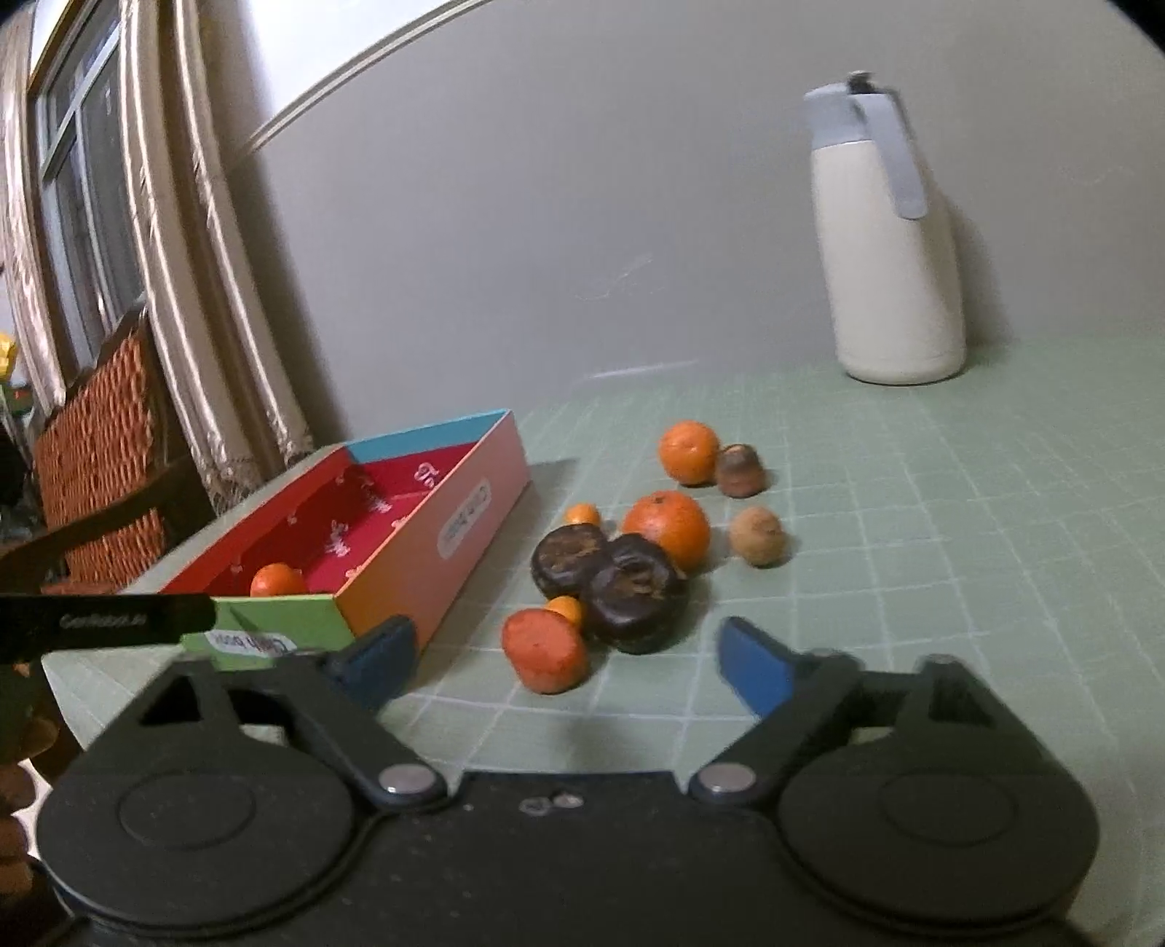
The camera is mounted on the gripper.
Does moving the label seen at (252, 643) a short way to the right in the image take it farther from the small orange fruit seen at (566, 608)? no
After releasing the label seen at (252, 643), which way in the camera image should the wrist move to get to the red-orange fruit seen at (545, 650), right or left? right
